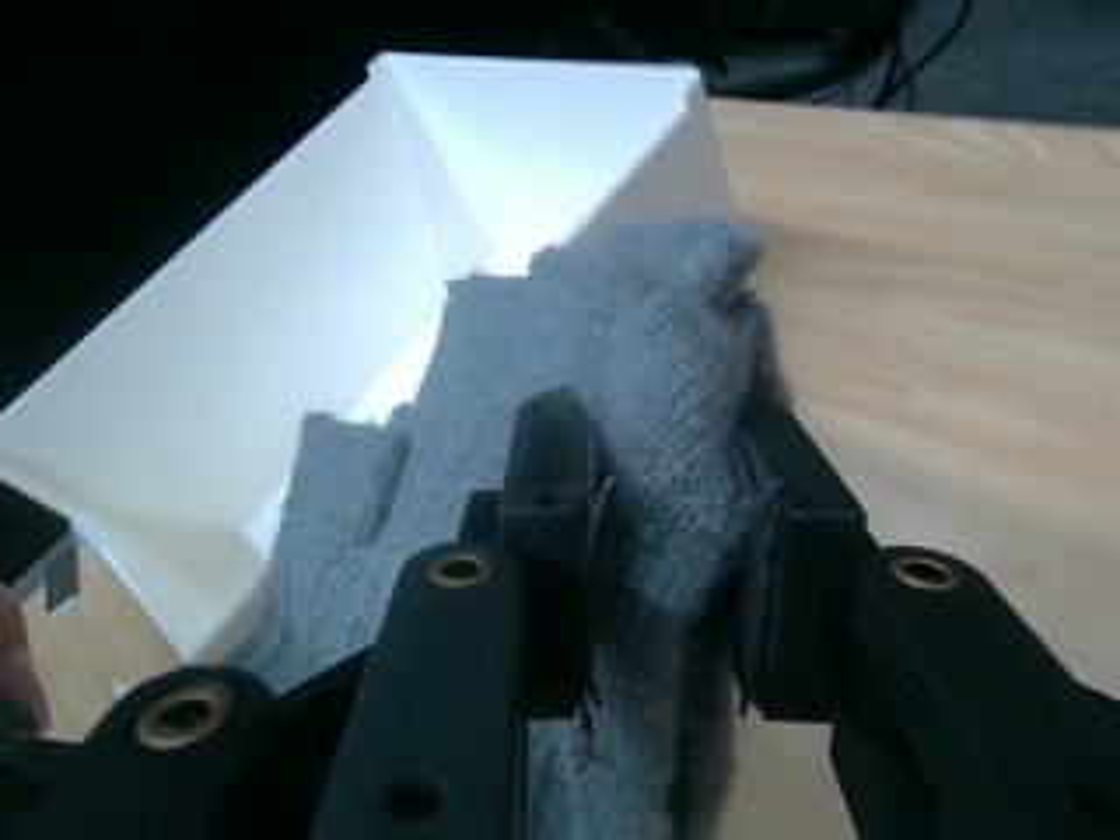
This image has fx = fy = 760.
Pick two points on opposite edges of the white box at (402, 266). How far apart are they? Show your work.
True span ≈ 32.2 cm
Endpoints: (87, 541), (631, 68)
Span in pixels = √((631 - 87)² + (541 - 68)²) = 721 px
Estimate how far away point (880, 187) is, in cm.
42.6
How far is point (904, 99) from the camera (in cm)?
140.0
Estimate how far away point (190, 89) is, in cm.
94.9
